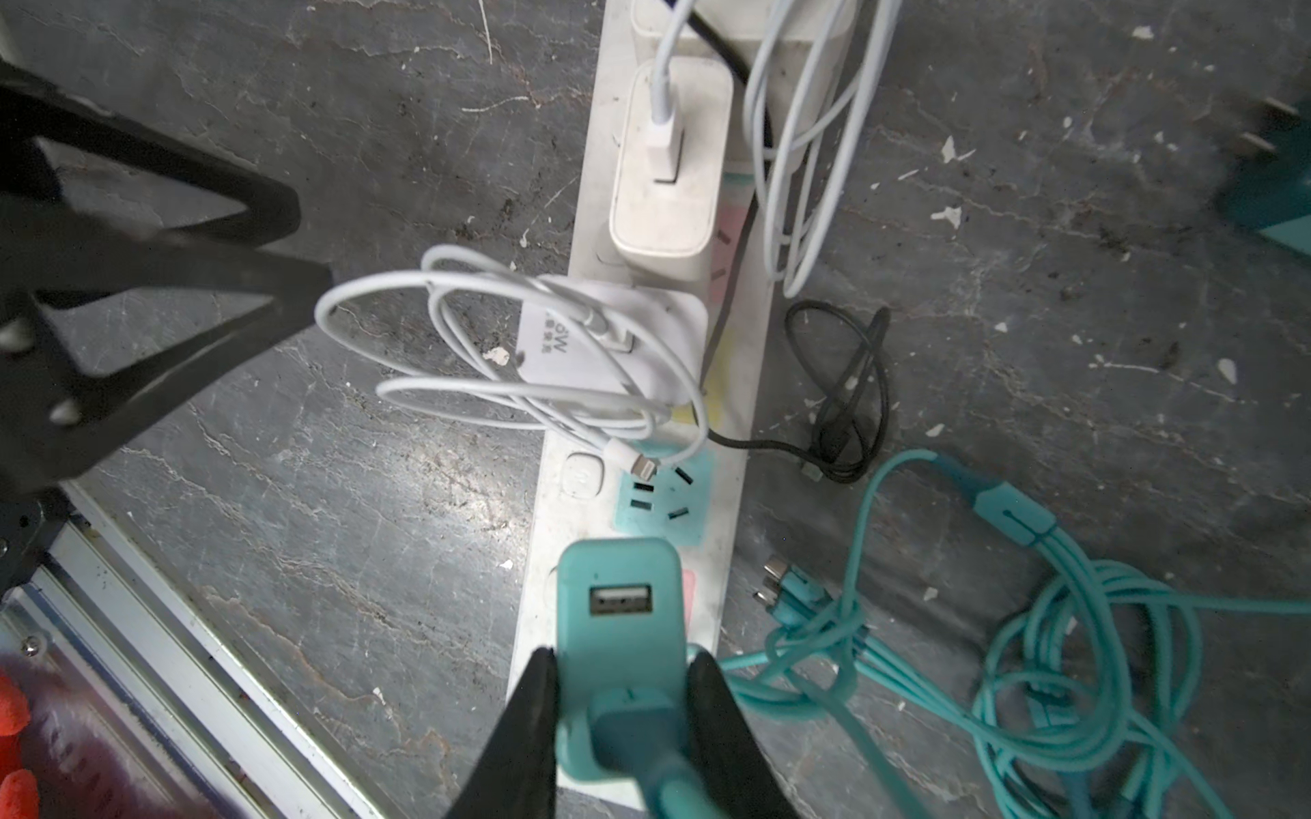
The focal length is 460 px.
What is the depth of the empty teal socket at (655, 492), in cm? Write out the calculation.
True span ≈ 3.4 cm
Endpoints: (619, 486), (708, 501)
Span in the image = √((708 − 619)² + (501 − 486)²) = 90 px
Depth = focal length × true span / span in the image = 460 × 3.4 / 90 = 17.4 cm
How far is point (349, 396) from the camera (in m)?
0.226
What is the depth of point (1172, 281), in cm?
17.3
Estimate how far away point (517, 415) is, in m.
0.212
